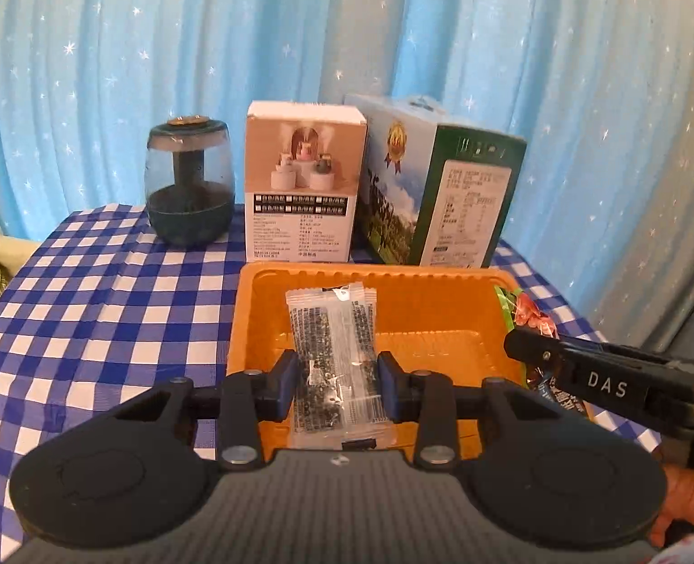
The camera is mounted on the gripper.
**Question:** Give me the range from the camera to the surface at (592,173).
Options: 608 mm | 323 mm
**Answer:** 608 mm

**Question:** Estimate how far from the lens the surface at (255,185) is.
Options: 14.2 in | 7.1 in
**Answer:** 14.2 in

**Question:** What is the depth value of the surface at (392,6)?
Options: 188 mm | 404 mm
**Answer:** 404 mm

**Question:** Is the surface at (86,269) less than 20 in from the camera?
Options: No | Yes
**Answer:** Yes

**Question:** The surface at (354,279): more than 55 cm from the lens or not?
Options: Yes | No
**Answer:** No

